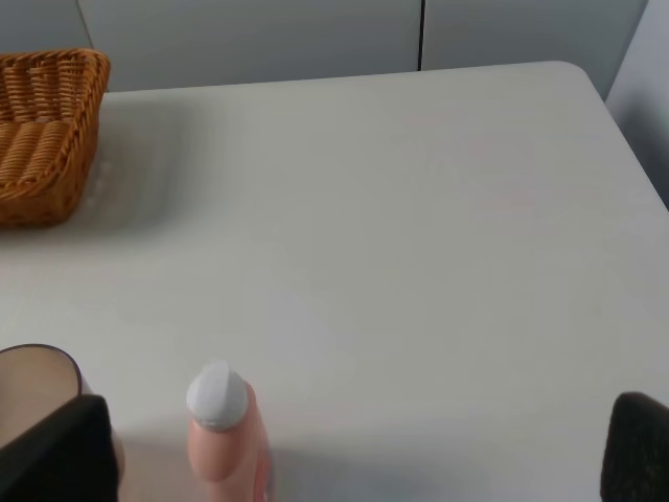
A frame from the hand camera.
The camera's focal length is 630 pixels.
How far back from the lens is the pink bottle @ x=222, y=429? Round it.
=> The pink bottle @ x=222, y=429 sits about 30 cm away.
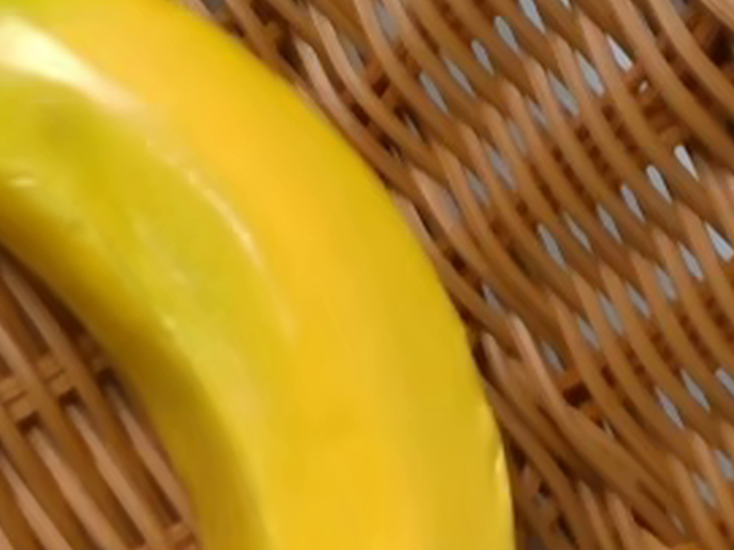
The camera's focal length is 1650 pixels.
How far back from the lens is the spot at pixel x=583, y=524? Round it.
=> The spot at pixel x=583, y=524 sits about 23 cm away.
